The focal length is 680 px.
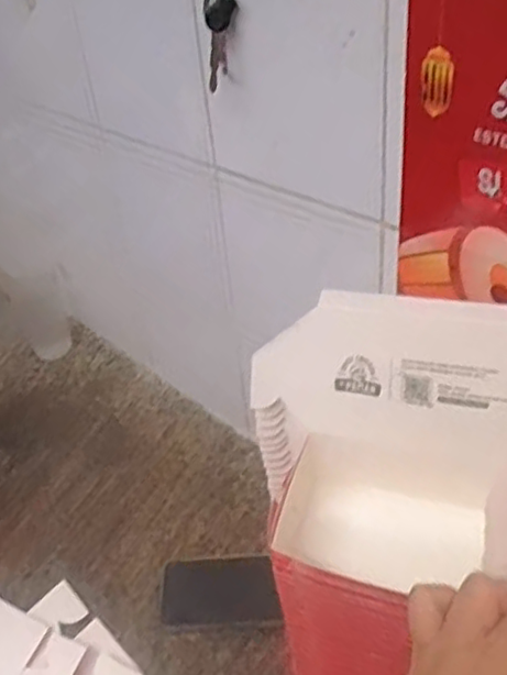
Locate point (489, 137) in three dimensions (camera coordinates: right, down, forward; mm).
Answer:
(160, -136, 457)

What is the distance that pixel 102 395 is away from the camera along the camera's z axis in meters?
1.006

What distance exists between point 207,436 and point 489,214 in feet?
1.788

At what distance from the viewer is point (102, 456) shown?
3.024 feet

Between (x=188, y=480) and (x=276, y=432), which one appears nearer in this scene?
(x=276, y=432)

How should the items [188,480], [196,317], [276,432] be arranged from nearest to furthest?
[276,432] < [188,480] < [196,317]

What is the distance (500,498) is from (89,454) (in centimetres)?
65.4

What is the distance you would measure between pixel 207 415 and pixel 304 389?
39.6 centimetres

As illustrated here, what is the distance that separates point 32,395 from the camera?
39.82 inches

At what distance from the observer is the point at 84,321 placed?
1126 mm

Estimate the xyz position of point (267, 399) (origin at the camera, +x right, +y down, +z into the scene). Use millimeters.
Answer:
(12, 53, 600)

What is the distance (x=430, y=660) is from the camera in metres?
0.378

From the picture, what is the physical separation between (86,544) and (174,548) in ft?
0.348

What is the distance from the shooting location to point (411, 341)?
543 millimetres

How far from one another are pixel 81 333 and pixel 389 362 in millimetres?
678

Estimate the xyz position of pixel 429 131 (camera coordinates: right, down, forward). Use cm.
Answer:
(12.8, -15.0, 48.7)

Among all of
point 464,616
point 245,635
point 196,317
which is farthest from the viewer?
point 196,317

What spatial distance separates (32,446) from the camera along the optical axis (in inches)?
36.93

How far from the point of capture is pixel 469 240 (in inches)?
20.32

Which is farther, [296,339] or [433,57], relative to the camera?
[296,339]

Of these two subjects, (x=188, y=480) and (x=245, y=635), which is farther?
(x=188, y=480)

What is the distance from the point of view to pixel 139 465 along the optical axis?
90.5 centimetres

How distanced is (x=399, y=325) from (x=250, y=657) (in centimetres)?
38.3
